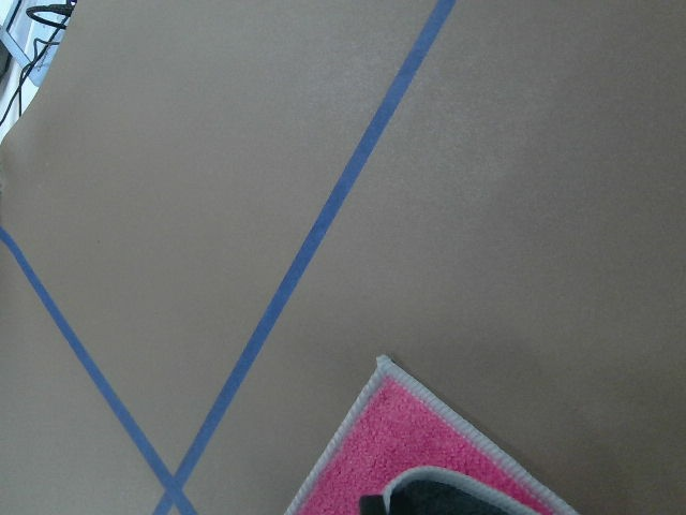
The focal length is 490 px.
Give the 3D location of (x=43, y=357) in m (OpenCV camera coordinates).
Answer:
(-0.248, 0.084, 0.408)

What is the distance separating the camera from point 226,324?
0.982 ft

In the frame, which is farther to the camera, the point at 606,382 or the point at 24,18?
the point at 24,18

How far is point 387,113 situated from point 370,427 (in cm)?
16.0

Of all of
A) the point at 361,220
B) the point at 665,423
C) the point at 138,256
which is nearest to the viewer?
the point at 665,423

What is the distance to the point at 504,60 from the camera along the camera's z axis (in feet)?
0.759

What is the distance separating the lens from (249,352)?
286 mm

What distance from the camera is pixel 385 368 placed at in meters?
0.237

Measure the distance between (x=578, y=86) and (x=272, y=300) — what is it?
0.186m

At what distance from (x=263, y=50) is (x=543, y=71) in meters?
0.184

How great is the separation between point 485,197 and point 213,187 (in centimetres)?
18.3

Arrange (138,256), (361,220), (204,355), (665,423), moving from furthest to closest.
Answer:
1. (138,256)
2. (204,355)
3. (361,220)
4. (665,423)

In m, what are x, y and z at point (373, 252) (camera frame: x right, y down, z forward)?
(0.015, -0.002, 0.252)

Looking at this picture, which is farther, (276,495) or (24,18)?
(24,18)

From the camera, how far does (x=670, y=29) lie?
0.195 metres

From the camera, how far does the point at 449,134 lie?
240 mm

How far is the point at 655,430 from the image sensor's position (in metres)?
0.176

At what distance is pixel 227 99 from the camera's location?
33.6 cm

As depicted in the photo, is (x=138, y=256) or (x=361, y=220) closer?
(x=361, y=220)

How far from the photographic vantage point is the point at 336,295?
260 millimetres

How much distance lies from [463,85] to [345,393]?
162 millimetres

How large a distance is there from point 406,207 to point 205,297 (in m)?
0.146

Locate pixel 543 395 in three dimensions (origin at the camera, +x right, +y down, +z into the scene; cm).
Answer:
(8.0, 5.6, 19.8)
